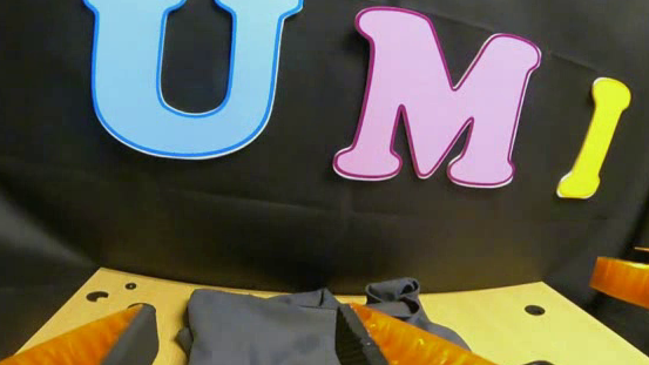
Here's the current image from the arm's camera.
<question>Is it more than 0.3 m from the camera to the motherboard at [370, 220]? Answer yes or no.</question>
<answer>I can't tell, because I don't see any motherboard.</answer>
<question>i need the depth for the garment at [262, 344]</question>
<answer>About 0.529 m from the camera.</answer>
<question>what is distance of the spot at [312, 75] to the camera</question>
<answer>Approximately 0.543 m.</answer>
